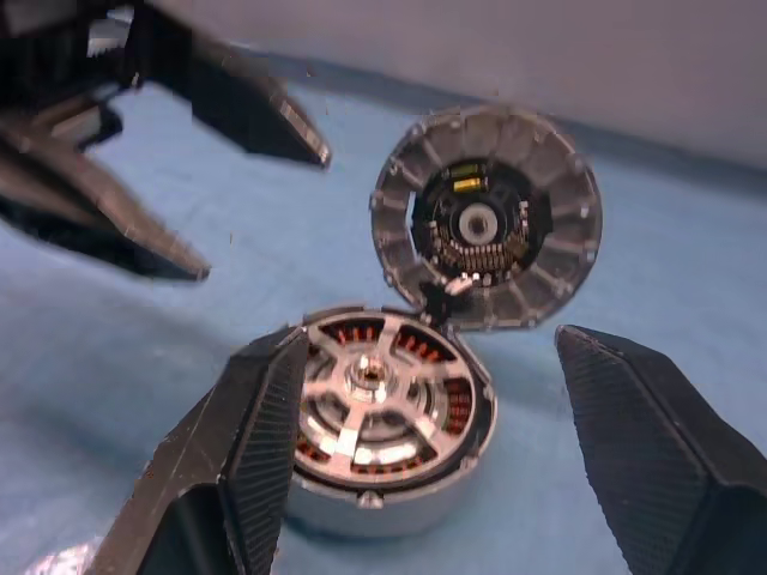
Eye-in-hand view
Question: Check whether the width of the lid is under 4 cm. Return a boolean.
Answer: False

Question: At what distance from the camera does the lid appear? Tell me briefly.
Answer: The scene depth at the lid is 19.0 cm.

